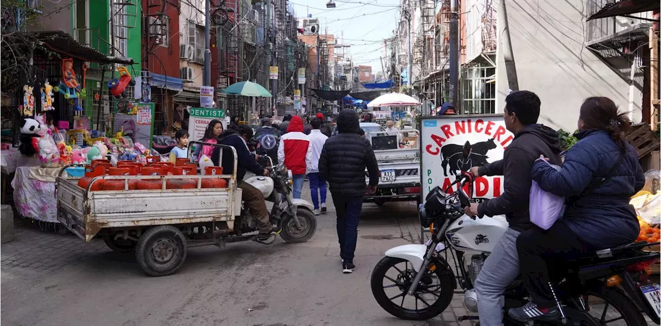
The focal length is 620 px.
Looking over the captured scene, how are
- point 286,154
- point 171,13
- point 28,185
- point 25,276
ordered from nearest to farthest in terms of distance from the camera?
point 25,276, point 28,185, point 286,154, point 171,13

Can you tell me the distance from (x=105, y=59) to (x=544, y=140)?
9.89m

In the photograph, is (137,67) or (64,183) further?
(137,67)

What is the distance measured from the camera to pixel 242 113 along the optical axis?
37.5 m

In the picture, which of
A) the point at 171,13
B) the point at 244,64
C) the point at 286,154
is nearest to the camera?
the point at 286,154

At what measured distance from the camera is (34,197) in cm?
983

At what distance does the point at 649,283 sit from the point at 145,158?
8.75 metres

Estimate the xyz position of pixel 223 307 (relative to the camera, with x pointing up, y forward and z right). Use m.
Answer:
(-1.45, 6.28, -1.08)

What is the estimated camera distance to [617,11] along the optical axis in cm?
1141

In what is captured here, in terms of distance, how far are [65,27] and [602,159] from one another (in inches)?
515

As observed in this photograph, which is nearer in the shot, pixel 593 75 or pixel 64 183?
pixel 64 183

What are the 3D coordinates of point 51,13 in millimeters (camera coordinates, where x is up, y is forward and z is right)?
(3002, 12484, -5584)

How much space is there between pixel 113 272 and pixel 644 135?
9218 mm

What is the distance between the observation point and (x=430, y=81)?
3656cm

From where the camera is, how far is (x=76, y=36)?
14695 mm

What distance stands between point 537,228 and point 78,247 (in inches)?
285

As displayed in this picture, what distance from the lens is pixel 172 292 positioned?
6855 mm

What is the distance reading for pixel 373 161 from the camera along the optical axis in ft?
25.1

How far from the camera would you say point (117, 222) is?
719cm

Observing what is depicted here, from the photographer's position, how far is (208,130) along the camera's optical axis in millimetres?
10031

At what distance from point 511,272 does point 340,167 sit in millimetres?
3537

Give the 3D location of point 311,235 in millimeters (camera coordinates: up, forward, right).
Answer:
(-1099, 9469, -287)

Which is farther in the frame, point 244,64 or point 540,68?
point 244,64
